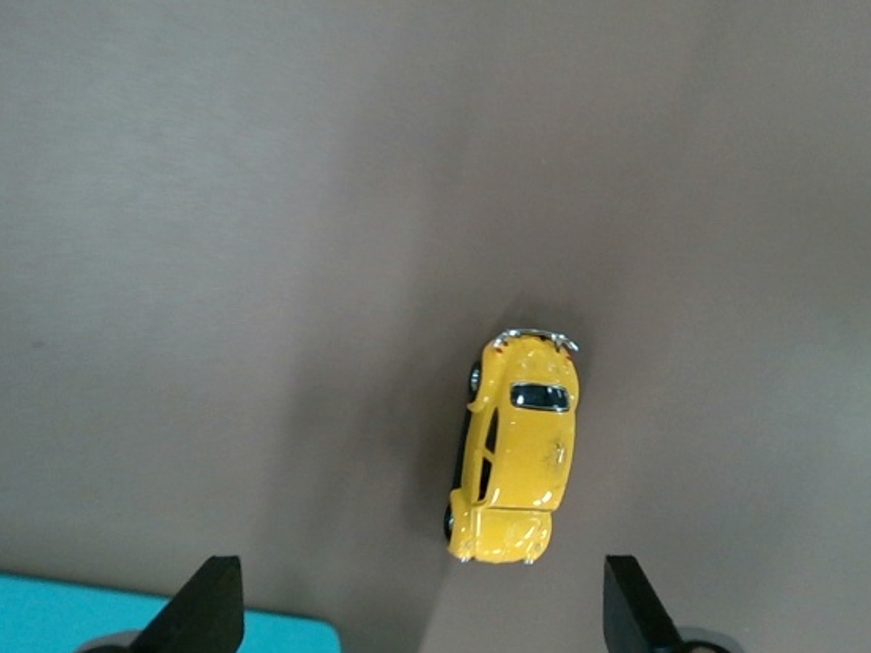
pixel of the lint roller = No lint roller in this image.
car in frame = Yes.
